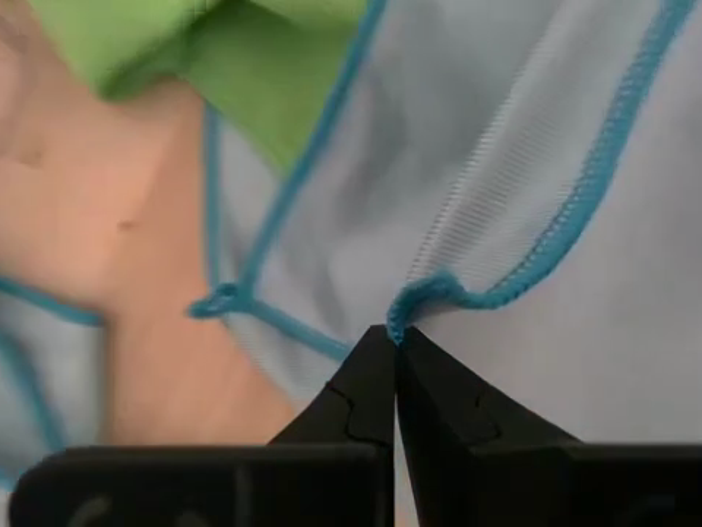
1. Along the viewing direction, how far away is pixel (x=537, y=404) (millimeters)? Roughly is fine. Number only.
185
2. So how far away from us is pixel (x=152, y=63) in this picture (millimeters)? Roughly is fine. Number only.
191
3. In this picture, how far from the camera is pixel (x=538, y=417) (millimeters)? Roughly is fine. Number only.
65
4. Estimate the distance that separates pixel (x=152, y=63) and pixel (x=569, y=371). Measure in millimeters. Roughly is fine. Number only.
207
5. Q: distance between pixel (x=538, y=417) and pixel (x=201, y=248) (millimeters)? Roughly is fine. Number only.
161
